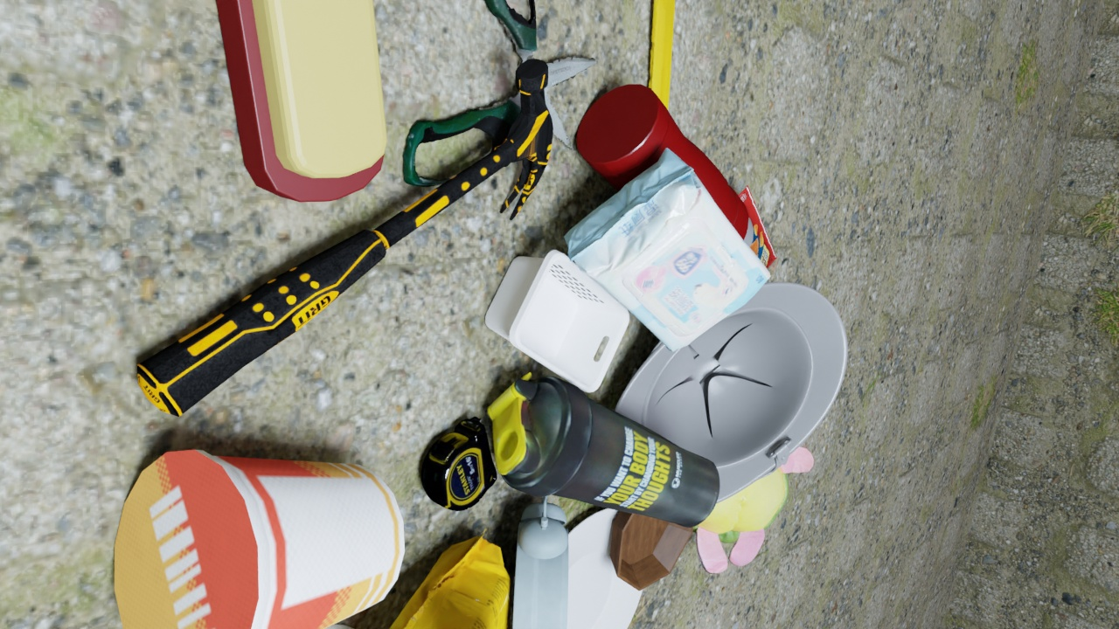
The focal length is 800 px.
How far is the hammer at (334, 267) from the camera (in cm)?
51.0
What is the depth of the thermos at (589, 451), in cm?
68.1
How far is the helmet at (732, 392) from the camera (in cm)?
82.1
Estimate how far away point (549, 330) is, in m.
0.634
